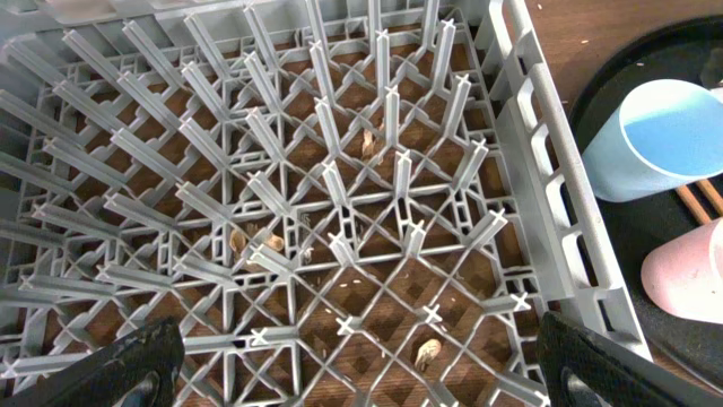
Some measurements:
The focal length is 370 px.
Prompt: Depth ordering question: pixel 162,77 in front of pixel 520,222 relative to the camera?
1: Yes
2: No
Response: 2

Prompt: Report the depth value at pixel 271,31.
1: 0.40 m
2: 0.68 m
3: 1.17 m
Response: 1

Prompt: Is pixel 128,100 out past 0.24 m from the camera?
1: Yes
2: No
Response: 1

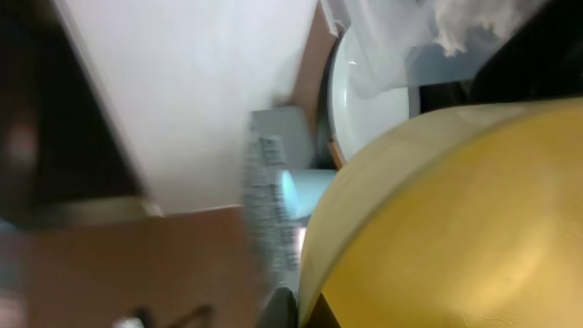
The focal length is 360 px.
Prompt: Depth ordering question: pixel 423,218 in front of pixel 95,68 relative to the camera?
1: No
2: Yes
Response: 2

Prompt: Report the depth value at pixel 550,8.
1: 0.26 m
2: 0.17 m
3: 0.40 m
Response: 2

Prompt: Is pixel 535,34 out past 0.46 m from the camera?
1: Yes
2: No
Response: 2

